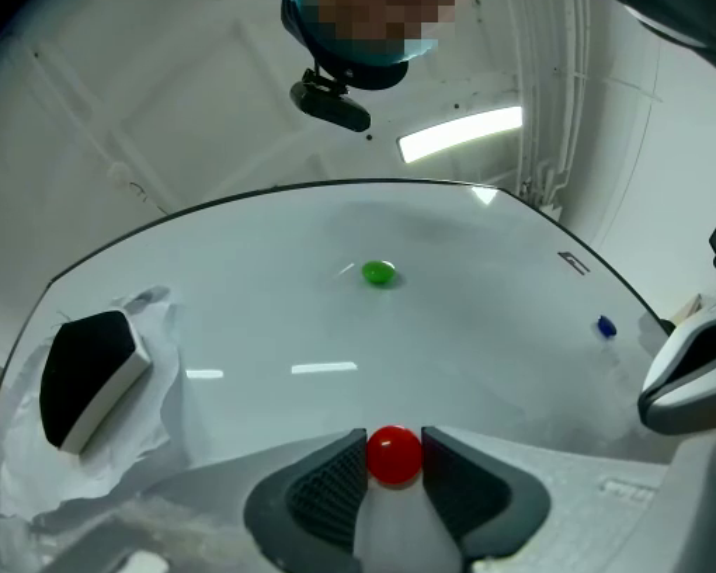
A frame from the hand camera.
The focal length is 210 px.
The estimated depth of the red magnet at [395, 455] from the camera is 9 centimeters.
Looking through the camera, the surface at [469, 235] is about 27 centimeters away.
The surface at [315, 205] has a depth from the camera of 32 centimeters.
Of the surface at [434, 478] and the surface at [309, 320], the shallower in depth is the surface at [434, 478].
